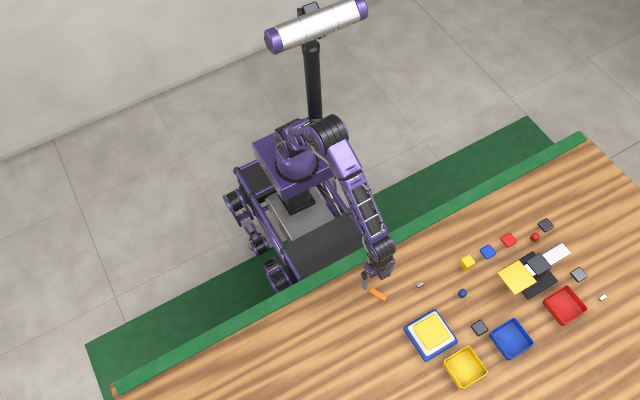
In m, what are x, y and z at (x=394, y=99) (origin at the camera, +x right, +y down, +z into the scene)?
(0.434, -0.586, 3.241)

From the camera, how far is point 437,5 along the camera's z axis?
3621 mm

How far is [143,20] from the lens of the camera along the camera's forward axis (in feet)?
9.48

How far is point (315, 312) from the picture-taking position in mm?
1850

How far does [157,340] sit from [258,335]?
37.56 inches

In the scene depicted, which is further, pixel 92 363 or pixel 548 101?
pixel 548 101

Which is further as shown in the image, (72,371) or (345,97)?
(345,97)

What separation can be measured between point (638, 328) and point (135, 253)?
2207 mm

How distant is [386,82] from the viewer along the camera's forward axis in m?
3.31

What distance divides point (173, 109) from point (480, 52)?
1884 mm

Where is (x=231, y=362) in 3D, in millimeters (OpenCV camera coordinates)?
(-283, 520, 1778)

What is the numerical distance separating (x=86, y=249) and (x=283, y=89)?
55.69 inches

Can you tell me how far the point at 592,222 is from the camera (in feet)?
6.50

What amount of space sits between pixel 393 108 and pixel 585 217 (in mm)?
1452

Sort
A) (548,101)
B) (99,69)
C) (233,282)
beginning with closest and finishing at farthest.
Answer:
(233,282)
(99,69)
(548,101)

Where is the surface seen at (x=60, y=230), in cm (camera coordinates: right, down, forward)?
(-134.7, 15.8, 288.5)

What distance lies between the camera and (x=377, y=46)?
11.343 ft

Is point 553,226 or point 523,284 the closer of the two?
point 523,284

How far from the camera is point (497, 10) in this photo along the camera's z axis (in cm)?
357.8

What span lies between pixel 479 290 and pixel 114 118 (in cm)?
234.9

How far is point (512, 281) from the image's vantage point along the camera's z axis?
1771 mm

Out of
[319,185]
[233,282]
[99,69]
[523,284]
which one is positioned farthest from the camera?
[99,69]

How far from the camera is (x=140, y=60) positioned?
10.087 ft
